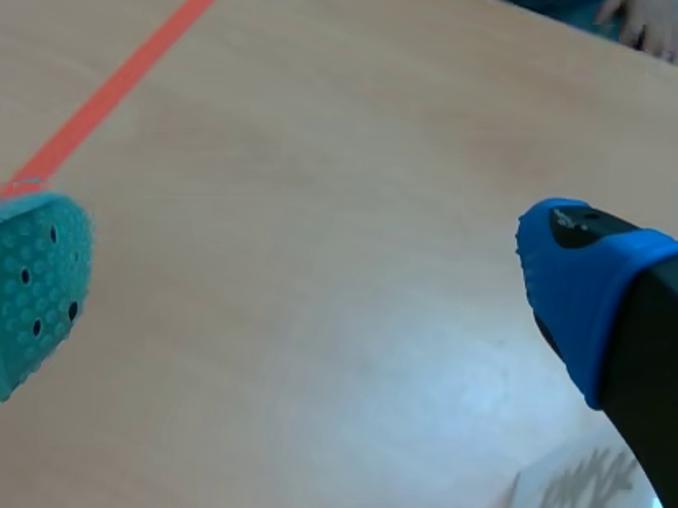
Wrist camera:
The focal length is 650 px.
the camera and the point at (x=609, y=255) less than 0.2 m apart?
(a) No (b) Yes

b

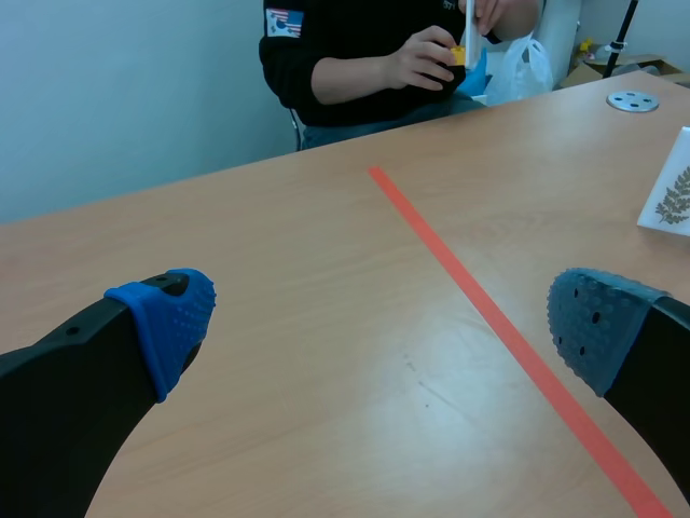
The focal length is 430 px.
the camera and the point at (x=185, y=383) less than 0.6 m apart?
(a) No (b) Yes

b

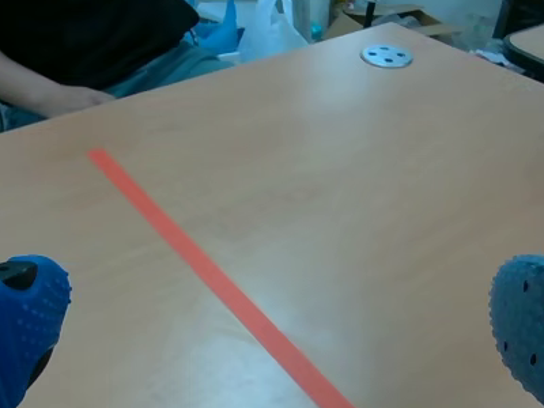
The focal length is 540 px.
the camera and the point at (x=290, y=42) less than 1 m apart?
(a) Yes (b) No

b

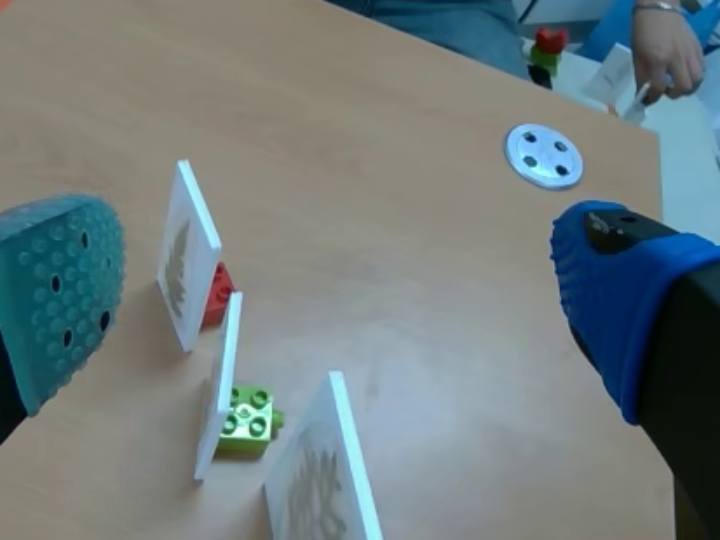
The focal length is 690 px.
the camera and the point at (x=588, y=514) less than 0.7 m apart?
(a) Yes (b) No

a

